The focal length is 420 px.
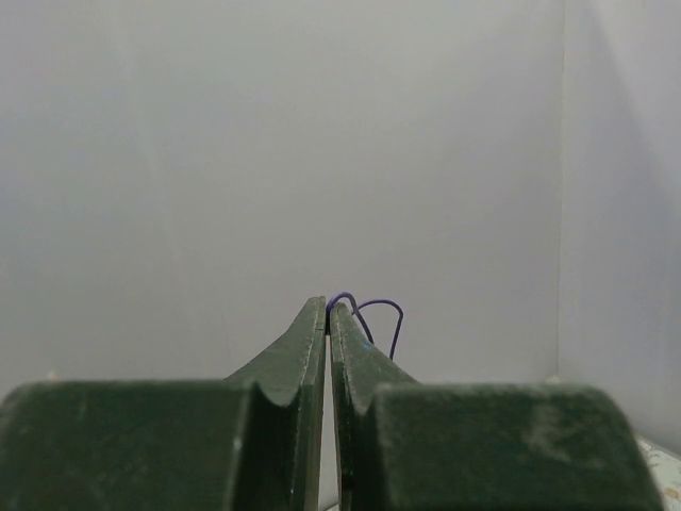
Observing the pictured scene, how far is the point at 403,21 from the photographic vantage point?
2.053 ft

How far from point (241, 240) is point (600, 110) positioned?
711 millimetres

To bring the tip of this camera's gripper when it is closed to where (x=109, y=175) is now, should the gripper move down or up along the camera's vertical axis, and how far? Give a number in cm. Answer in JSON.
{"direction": "up", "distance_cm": 11.9}

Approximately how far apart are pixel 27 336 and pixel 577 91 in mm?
999

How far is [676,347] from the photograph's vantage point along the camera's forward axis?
2.507ft

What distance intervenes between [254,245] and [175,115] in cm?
20.0

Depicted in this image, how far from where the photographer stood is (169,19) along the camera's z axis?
1.590ft

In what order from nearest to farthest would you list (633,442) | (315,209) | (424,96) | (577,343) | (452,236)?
(633,442), (315,209), (424,96), (452,236), (577,343)

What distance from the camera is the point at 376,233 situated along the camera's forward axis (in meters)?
0.70

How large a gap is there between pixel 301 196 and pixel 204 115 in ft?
0.57

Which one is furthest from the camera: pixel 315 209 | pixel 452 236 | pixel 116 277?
pixel 452 236

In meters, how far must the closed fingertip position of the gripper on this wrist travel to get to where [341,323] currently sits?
0.03

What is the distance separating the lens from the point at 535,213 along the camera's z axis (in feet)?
2.88

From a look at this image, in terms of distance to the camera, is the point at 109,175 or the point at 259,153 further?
the point at 259,153

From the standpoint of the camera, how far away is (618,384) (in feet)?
2.92

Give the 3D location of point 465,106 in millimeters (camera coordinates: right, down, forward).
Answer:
(232, -265, 722)

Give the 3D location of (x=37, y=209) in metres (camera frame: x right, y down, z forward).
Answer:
(-0.338, -0.057, 0.473)

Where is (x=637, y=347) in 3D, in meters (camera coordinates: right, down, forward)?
(0.618, 0.178, 0.833)

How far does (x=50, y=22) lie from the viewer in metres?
0.44

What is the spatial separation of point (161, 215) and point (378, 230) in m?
0.34

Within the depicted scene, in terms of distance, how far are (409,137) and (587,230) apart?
1.578ft

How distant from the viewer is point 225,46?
0.52 metres

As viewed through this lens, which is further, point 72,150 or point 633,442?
point 72,150

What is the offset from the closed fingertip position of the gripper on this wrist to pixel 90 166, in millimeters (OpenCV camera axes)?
(-282, -127, 337)

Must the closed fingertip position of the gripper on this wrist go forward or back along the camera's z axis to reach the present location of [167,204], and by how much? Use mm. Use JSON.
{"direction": "forward", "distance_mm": 387}

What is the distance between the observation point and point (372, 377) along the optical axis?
80 millimetres

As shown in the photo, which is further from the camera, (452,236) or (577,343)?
(577,343)
